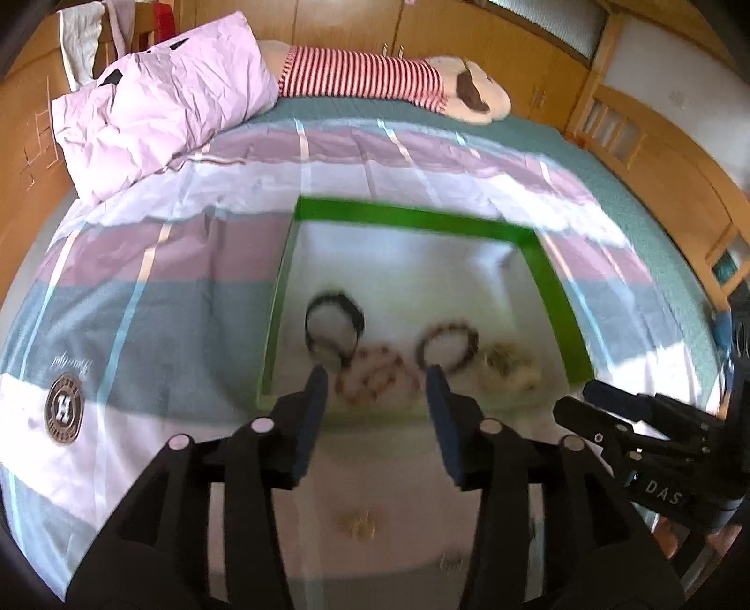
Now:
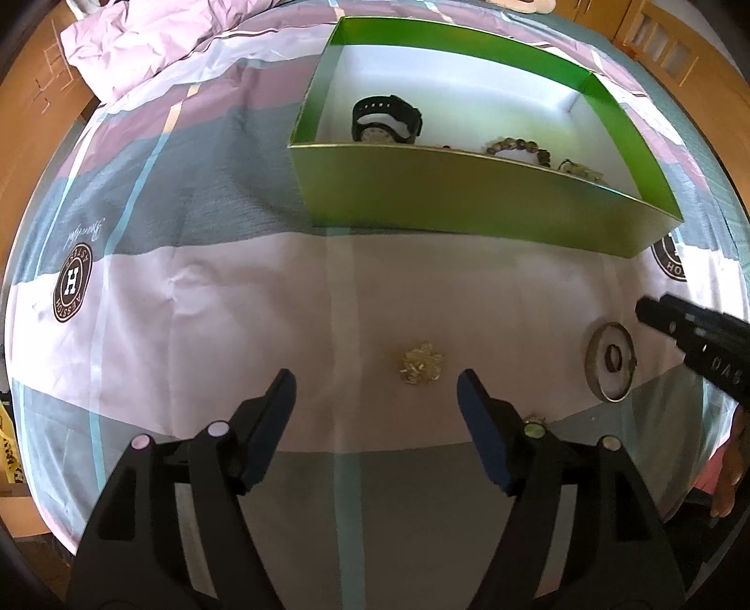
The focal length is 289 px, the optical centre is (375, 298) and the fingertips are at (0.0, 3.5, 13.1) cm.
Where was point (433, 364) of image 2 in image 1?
[369, 527]
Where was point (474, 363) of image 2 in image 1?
[401, 523]
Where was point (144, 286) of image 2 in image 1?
[140, 444]
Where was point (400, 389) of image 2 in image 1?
[347, 541]
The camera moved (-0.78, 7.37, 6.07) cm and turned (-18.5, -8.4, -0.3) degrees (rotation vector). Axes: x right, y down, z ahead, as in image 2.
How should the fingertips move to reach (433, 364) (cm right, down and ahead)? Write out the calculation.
Match in image 1: (369, 527)
Lens distortion: too large to triangulate
Depth ~ 14.2 cm
Right of the camera = (x - centre x) * depth / focal length = (433 - 375) * 14.2 / 289 = 2.8 cm
Down from the camera = (y - centre y) * depth / focal length = (364 - 298) * 14.2 / 289 = 3.2 cm
From the fingertips = (right, down, depth) - fingertips = (2.8, 3.2, 14.2) - (0.0, 3.5, 13.1) = (2.8, -0.3, 1.1) cm
Would closing now pinch that exact spot? maybe
